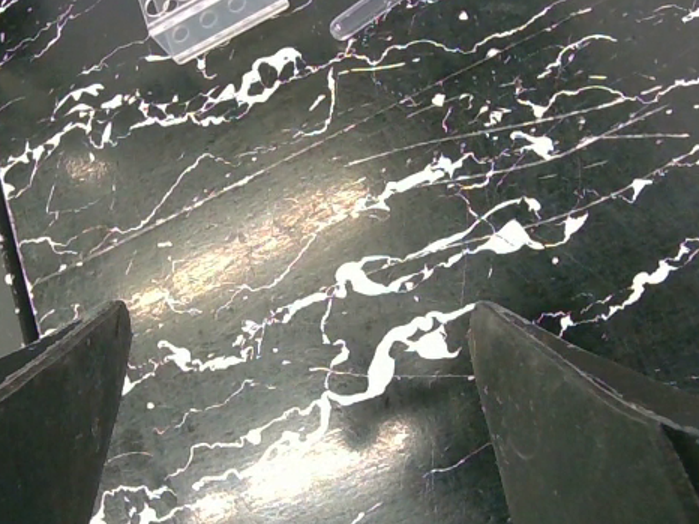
Need depth of the spot at pixel (647, 3) from the camera. (in centimeters) Just the number.
29.1
How far apart, point to point, are the spot at pixel (608, 86) and the spot at pixel (153, 298)? (in centimeters) Just the number.
25.4
What's the depth to the spot at pixel (153, 298)? (in centimeters) Just the number.
31.4
What distance separates the spot at pixel (423, 497) from the camera? (in centimeters) Just the number.
27.0
